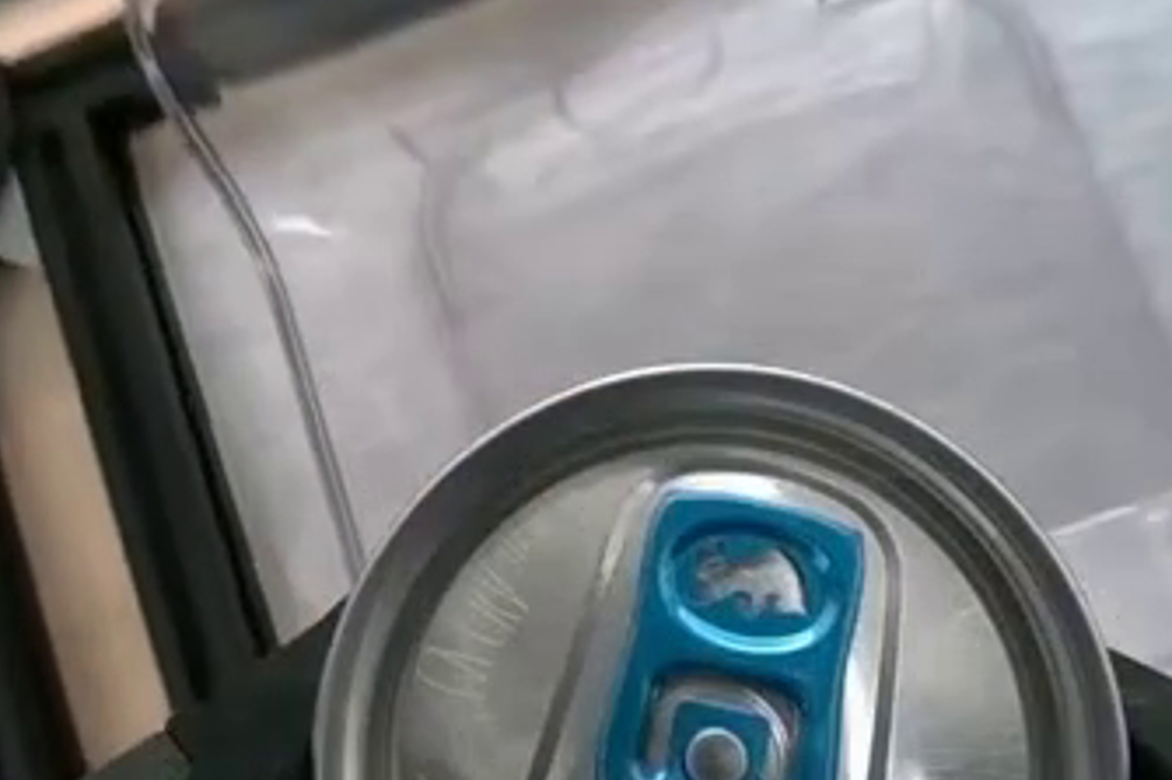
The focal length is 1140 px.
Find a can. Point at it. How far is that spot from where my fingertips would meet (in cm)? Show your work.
Where the fingertips would meet: at (696, 645), depth ≈ 11.0 cm
Can: at (718, 739), depth ≈ 7.2 cm
Forward = object depth - fingertip depth = 7.2 - 11.0 = -3.8 cm
Right of the fingertips ≈ -0.2 cm
Down from the fingertips ≈ 0.0 cm
Straight-line distance = sqrt(forward^2 + right^2 + down^2) = sqrt((-3.8)^2 + (-0.2)^2 + 0.0^2) = 3.8 cm
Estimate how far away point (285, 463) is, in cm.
26.5
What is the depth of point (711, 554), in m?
0.08
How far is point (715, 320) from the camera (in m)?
0.26
